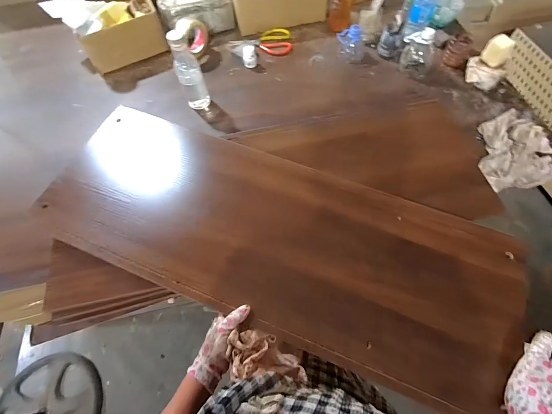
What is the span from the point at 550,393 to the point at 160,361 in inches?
51.04

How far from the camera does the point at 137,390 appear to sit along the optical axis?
1.173 m

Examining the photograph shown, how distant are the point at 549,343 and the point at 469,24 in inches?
73.22

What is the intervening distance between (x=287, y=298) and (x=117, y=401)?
1113mm

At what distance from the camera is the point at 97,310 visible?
22.55 inches

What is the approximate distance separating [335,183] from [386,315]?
0.279m

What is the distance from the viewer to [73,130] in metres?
1.010

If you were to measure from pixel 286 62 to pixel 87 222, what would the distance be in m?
0.732

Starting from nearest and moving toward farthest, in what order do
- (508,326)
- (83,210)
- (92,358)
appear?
1. (508,326)
2. (83,210)
3. (92,358)

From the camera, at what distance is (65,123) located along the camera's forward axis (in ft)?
3.283

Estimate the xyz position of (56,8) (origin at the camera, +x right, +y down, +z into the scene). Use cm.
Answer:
(-63.7, -57.6, 80.9)

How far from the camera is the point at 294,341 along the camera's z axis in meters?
0.494

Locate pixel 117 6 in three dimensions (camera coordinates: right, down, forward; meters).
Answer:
(-0.503, -0.638, 0.888)

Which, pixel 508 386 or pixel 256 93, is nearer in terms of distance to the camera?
pixel 508 386

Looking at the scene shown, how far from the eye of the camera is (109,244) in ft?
1.801

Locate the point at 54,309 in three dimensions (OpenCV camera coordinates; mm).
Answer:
(-434, 201, 546)

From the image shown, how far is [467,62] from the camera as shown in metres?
0.817

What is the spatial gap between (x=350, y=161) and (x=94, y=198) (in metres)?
0.573

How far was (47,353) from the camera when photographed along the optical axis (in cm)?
127.3

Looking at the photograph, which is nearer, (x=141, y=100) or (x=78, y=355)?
(x=141, y=100)

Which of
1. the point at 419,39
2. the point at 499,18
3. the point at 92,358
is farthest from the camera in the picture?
the point at 499,18

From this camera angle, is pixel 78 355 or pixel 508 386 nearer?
pixel 508 386

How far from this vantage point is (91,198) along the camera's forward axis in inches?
23.14
